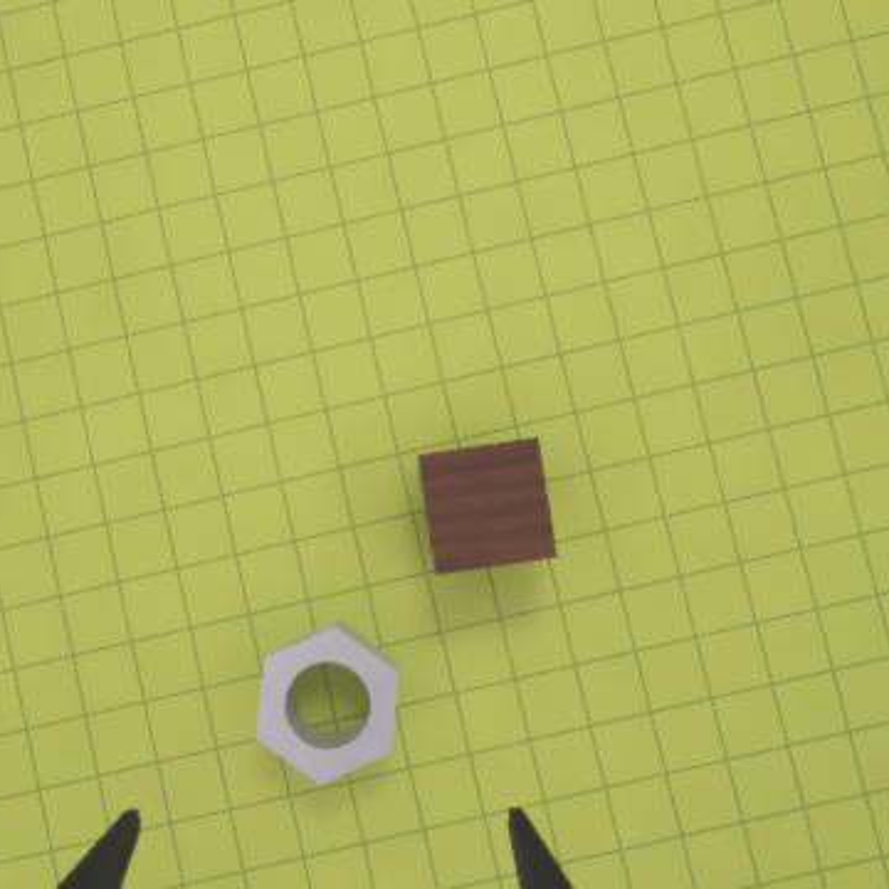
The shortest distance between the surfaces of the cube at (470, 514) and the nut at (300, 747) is 0.029 meters.
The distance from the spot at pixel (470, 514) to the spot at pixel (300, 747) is 0.082 meters.
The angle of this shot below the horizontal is 86°.
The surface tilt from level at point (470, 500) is 0°.
